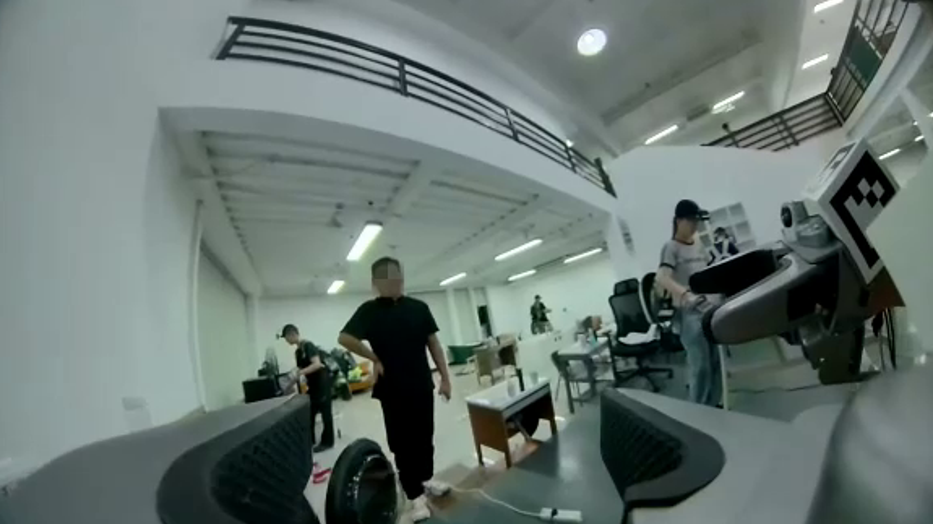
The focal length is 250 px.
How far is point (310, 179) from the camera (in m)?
2.071
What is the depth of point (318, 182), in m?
2.151
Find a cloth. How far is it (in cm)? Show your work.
Location: (396, 330)
Edges: (390, 299), (390, 396)
Span in pixels = 396 - 299 = 97 px
Real span ≈ 59.4 cm
Distance from the camera = focal length * real span / span in pixels = 250 * 59.4 / 97 = 153.1 cm
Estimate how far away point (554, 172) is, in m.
2.758
